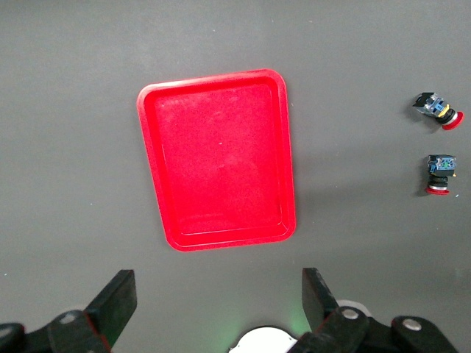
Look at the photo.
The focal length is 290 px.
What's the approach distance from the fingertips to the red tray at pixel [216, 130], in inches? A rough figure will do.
That'd be 15 in.
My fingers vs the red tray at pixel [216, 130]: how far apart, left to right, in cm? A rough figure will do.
Just about 3 cm left.
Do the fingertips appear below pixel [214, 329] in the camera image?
No.
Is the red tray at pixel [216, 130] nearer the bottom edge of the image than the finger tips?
No.
